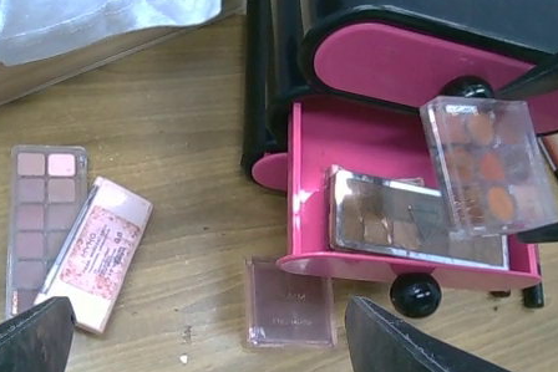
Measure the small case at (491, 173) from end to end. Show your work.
True size: about 7.2 cm
Endpoints: (470, 98), (508, 233)
Size in pixels = sqrt((508 - 470)^2 + (233 - 98)^2) = 140 px
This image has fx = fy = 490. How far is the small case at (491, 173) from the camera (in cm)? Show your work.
Distance from the camera = focal length * true size / size in pixels = 490 * 7.2 / 140 = 25.2 cm
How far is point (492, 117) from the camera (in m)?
0.251
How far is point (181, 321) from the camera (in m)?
0.344
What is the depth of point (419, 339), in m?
0.108
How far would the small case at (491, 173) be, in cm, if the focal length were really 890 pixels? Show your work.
Distance from the camera = focal length * true size / size in pixels = 890 * 7.2 / 140 = 45.8 cm
